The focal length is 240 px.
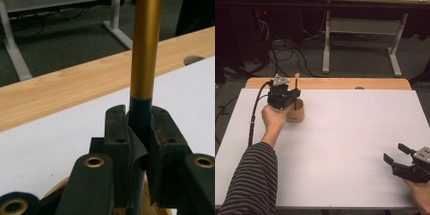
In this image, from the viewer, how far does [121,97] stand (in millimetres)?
305

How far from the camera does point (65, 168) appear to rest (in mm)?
231

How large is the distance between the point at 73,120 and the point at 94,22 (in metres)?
1.782

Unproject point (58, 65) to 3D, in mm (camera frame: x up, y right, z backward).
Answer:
(257, -304, -1488)

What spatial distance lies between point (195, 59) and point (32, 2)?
1.322m

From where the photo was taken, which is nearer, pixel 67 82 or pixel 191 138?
pixel 191 138

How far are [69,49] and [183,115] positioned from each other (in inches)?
56.34

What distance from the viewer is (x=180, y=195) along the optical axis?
2.98 inches

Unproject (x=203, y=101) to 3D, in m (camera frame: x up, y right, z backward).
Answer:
(0.009, 0.126, -0.309)

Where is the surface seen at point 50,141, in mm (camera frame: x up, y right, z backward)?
(-36, -60, -253)

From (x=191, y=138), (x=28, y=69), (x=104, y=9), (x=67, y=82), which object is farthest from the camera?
(x=104, y=9)

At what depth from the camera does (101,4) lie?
6.782ft

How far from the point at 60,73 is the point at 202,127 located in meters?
0.217

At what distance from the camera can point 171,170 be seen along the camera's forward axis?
7.7 centimetres

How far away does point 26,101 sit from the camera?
31.9 cm

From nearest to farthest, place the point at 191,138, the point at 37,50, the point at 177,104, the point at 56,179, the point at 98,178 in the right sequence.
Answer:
the point at 98,178, the point at 56,179, the point at 191,138, the point at 177,104, the point at 37,50

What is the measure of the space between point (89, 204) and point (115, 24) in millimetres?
1807

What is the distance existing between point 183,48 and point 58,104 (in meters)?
0.255

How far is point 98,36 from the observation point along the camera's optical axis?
1.764 m

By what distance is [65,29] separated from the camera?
1.804 metres

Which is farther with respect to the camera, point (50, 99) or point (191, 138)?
point (50, 99)

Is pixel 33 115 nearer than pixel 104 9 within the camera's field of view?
Yes

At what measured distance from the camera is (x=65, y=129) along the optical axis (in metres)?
0.265
